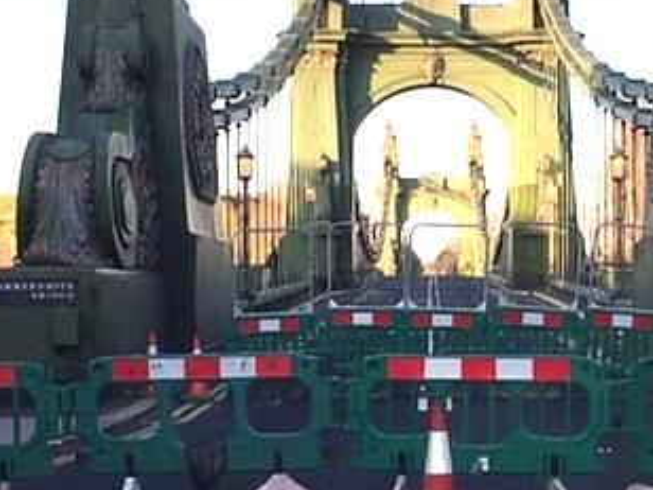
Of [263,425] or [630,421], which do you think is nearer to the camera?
[630,421]

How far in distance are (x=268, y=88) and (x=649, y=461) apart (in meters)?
24.0

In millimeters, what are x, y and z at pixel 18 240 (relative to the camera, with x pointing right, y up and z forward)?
(-3472, 38, 19832)

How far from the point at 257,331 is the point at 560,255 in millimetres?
21083

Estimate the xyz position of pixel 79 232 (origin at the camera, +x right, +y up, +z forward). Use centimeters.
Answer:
(-279, 14, 1985)

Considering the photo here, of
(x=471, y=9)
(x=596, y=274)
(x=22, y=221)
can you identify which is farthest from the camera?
(x=471, y=9)

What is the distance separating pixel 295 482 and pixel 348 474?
47.9 inches

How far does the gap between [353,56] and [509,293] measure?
2589 centimetres

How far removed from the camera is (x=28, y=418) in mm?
15418

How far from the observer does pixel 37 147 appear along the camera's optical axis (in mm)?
20121

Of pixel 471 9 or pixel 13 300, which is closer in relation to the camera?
pixel 13 300

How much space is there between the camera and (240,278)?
31.6 m

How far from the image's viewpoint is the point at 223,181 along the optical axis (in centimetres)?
3160

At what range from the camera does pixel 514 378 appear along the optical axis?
12.0 m

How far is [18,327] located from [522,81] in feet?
159

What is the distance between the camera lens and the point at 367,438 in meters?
12.3

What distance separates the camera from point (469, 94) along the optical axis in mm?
65780

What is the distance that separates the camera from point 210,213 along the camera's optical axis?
2482cm

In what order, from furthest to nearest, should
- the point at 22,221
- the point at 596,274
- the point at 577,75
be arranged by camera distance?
the point at 577,75
the point at 596,274
the point at 22,221

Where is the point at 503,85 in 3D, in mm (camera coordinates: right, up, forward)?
(6888, 6197, 65754)

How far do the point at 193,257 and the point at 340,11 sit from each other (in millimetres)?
39526

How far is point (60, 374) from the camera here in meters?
17.8

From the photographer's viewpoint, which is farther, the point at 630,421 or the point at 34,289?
the point at 34,289
